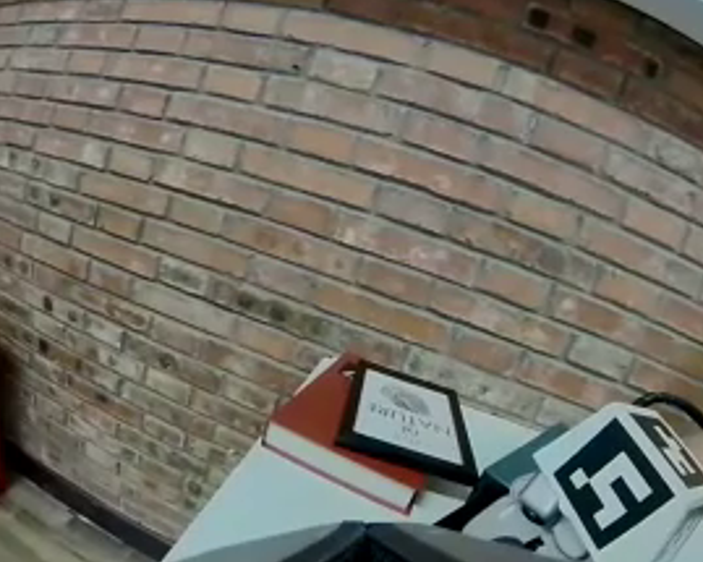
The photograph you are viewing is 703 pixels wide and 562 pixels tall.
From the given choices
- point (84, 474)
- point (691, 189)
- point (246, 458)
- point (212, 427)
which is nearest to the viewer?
point (246, 458)

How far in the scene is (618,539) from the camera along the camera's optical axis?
0.147 m

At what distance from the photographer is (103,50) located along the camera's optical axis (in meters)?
0.695

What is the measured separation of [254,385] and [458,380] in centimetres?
37.7

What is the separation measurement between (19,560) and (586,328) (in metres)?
1.415

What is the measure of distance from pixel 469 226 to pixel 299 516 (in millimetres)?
478

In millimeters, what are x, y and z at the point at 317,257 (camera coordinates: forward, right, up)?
(661, -57, 40)

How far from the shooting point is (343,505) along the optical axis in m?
0.336

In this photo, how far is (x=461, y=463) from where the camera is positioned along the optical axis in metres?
0.373

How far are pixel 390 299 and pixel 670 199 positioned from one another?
1.601ft

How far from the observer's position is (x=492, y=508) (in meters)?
0.237

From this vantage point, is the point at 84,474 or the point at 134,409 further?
the point at 84,474

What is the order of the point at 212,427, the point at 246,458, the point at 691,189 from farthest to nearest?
1. the point at 212,427
2. the point at 691,189
3. the point at 246,458

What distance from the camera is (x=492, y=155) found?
58.6cm

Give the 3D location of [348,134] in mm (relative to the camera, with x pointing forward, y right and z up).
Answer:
(626, -4, 236)

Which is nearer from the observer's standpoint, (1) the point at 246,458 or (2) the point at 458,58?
(1) the point at 246,458

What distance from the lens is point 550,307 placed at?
1.953 ft

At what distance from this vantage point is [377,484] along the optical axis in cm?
35.0

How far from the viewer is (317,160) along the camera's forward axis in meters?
0.641

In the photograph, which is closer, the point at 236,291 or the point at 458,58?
the point at 458,58

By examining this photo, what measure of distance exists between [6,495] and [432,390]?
128.2cm

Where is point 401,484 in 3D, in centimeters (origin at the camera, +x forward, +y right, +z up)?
(34.3, 4.8, -19.4)

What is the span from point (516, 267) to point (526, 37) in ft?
1.197
